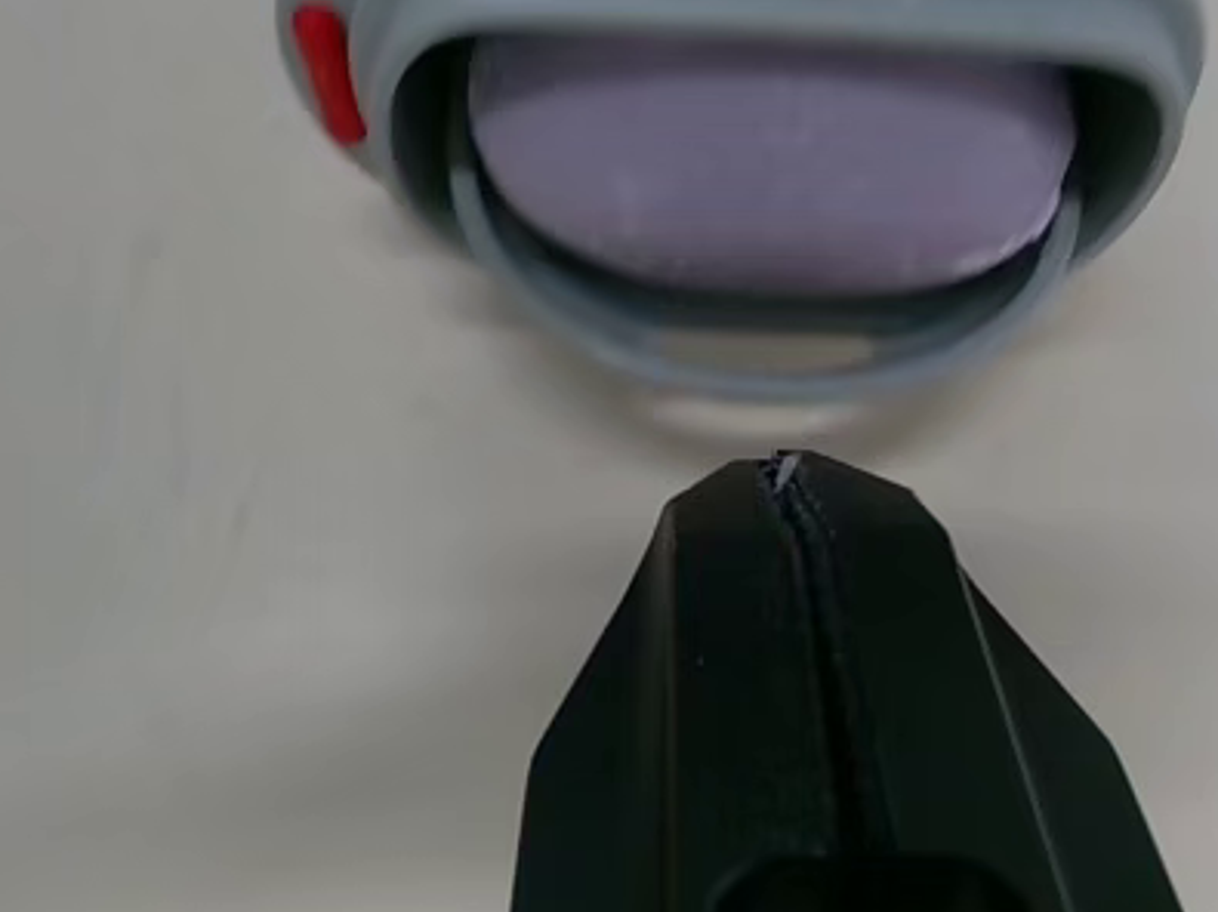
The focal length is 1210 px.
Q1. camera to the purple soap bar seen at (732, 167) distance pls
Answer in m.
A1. The camera is 0.098m from the purple soap bar seen at (732, 167).

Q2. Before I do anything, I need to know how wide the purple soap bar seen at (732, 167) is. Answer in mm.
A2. Looks like 21mm.

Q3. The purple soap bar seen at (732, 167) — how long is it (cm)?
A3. My estimate is 4.9cm.

